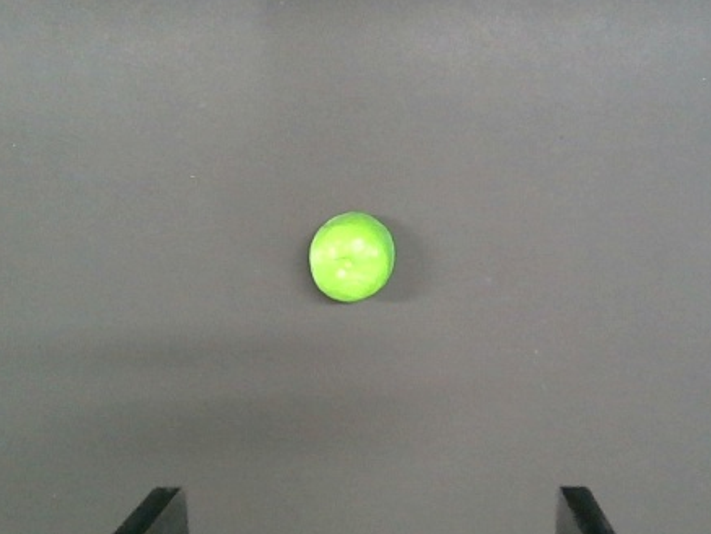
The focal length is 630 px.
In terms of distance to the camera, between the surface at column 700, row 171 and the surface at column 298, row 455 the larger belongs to the surface at column 298, row 455.
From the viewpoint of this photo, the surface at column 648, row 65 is 54 cm away.
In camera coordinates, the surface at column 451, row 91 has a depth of 56 cm.
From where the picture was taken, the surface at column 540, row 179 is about 57 cm away.
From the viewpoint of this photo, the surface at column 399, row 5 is 55 cm away.
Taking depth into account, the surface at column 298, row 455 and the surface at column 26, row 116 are 41 cm apart.
